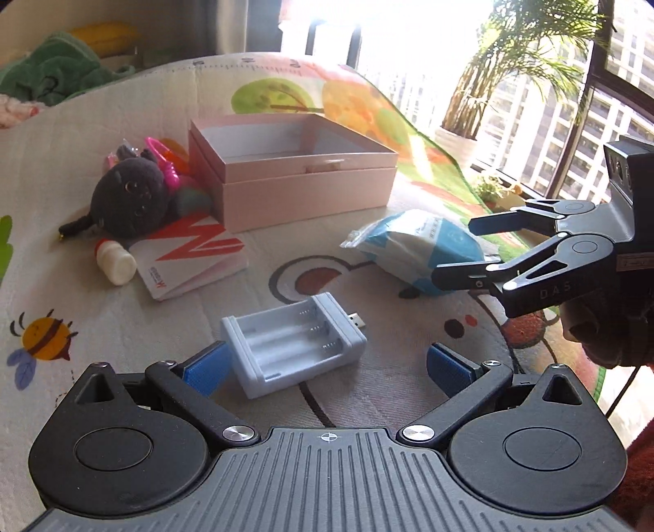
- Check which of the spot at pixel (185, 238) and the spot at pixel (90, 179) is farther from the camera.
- The spot at pixel (90, 179).
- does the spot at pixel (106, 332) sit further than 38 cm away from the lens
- Nope.
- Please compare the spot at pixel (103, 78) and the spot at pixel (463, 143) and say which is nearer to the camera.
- The spot at pixel (103, 78).
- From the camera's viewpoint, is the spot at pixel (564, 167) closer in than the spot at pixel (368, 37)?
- Yep.
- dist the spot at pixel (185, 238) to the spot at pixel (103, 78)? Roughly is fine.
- 80 cm.
